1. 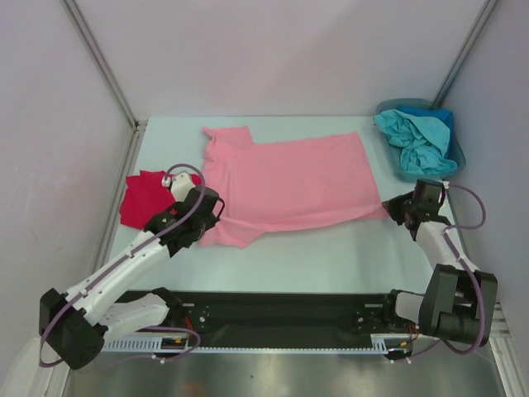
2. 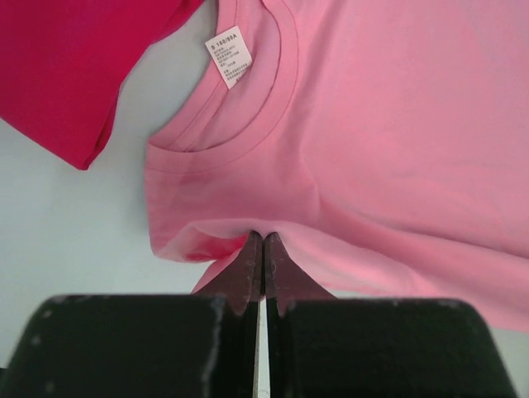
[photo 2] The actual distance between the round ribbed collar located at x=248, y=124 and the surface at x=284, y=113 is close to 3 centimetres.
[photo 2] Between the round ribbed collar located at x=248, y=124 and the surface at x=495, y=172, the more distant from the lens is the surface at x=495, y=172.
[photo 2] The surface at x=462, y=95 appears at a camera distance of 34 centimetres.
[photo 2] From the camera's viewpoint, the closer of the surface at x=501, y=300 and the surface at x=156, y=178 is the surface at x=156, y=178.
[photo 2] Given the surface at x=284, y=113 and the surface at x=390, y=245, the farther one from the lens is the surface at x=390, y=245.
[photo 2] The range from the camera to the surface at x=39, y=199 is 24 centimetres.
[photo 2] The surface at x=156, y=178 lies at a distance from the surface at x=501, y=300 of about 39 centimetres.
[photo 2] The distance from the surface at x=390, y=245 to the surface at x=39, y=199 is 31 centimetres.
